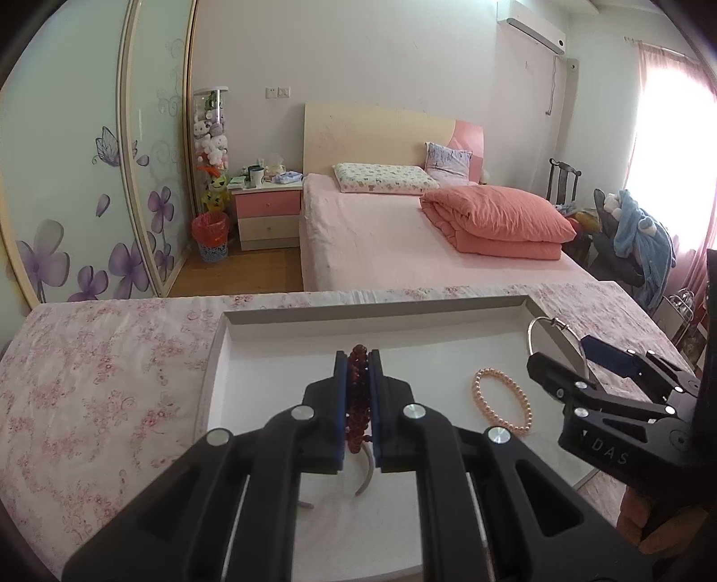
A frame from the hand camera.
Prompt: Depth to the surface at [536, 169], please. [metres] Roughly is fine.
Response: 2.28 m

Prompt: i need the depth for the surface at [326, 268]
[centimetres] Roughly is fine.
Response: 94 cm

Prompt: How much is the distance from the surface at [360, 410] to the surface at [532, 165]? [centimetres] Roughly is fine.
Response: 313 cm

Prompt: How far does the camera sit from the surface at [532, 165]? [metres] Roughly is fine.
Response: 2.25 m

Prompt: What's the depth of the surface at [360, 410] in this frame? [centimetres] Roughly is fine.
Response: 11 cm

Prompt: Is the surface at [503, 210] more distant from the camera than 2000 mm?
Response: no

